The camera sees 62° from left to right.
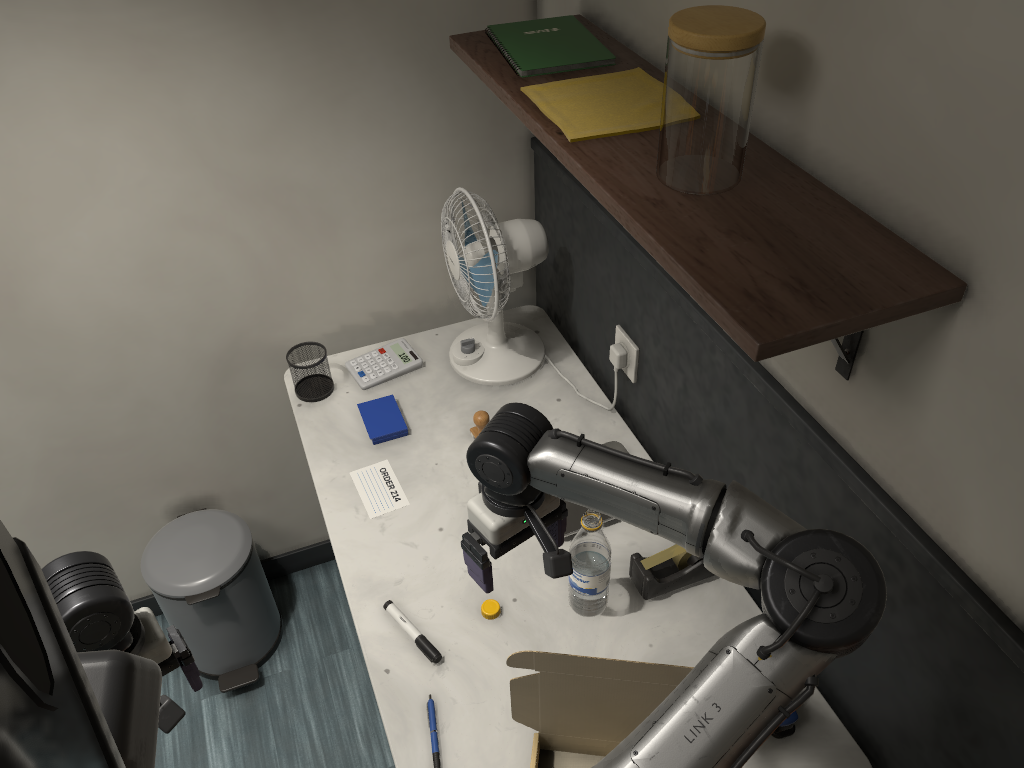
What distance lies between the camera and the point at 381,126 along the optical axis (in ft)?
5.47

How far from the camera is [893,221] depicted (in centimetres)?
90.2

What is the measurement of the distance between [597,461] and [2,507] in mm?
1622

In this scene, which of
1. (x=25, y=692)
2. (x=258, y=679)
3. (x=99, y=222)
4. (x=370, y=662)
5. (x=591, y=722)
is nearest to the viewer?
(x=25, y=692)

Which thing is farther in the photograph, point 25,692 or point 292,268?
point 292,268

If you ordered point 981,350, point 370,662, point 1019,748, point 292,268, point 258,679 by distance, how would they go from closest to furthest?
point 981,350 → point 1019,748 → point 370,662 → point 292,268 → point 258,679

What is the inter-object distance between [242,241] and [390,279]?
0.33 metres

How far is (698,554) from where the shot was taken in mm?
785

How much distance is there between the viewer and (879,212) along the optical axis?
91.8cm

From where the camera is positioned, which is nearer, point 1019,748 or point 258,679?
point 1019,748

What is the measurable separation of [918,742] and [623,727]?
373 millimetres

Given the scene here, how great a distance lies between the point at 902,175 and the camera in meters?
0.87

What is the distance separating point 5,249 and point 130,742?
1.34 m

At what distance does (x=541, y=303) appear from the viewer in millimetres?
2051

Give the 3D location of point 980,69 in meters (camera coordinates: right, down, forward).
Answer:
(0.416, -0.279, 0.754)

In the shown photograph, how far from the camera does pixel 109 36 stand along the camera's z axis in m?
1.40

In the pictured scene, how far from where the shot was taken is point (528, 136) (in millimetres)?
1802

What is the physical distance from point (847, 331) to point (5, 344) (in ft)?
5.12

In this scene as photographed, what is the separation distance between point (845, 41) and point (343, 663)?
1.80 metres

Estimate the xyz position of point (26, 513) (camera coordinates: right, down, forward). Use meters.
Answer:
(-1.095, 0.292, 1.916)

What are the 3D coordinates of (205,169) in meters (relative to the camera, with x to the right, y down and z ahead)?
(-0.575, -0.403, 1.594)

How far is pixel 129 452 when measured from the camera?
191.8 centimetres
